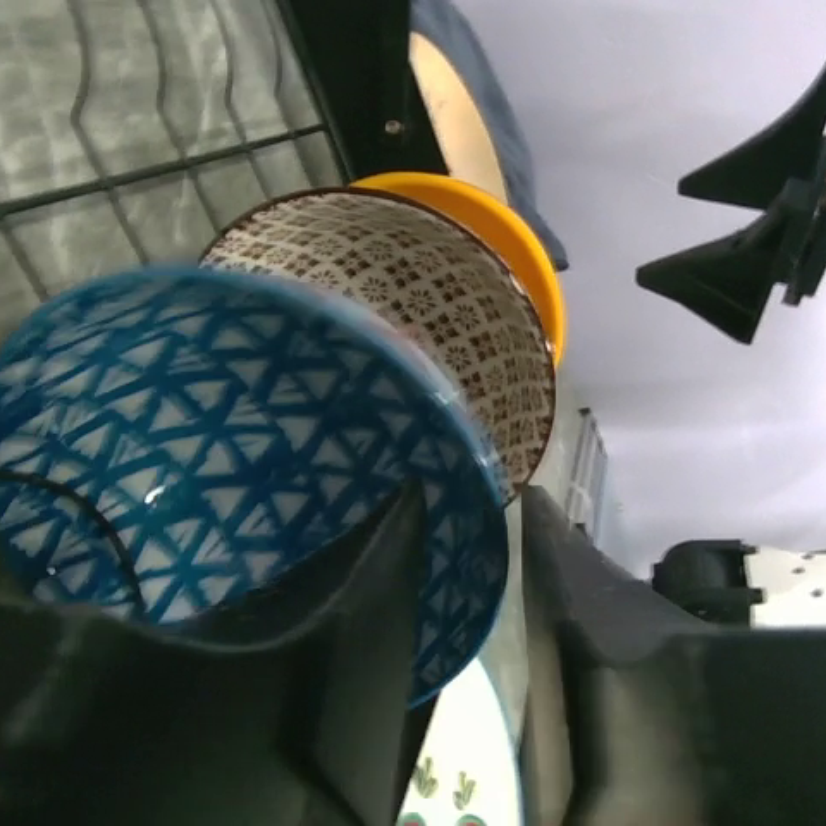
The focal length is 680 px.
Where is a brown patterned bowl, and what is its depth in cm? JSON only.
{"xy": [376, 248], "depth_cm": 21.1}
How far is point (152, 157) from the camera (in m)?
0.231
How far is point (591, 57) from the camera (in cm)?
61.6
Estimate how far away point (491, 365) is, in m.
0.219
